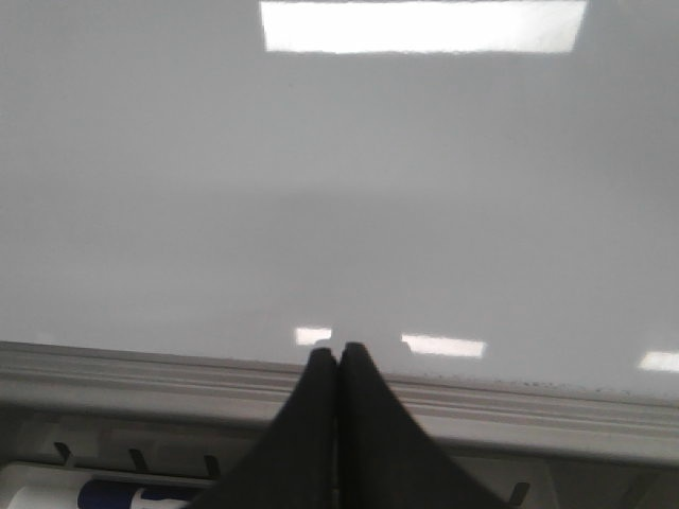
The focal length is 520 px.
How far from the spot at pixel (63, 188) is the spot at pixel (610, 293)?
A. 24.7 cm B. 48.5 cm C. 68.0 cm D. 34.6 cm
A.
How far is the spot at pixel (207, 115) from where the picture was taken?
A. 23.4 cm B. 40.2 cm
A.
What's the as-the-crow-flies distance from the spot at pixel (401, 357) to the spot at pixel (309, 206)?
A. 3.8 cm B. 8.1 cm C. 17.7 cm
B.
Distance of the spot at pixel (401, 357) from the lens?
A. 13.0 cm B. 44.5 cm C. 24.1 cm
C.
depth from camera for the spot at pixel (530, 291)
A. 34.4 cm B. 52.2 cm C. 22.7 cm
C.
